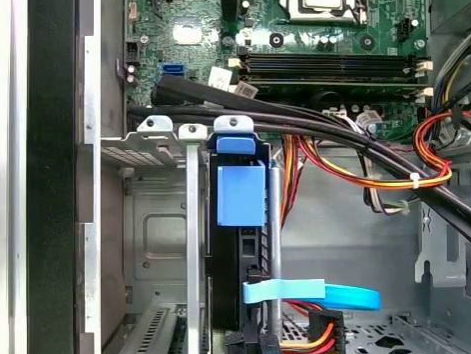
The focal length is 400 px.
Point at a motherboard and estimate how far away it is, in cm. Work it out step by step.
Position in the image: (318, 27)
Edge pixels: (125, 43), (426, 43)
Size in pixels = 426 - 125 = 301 px
True size ~ 24.3 cm
Distance from the camera = focal length * true size / size in pixels = 400 * 24.3 / 301 = 32.3 cm
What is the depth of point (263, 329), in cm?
18.2
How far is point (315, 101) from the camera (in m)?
0.285
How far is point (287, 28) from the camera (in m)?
0.317
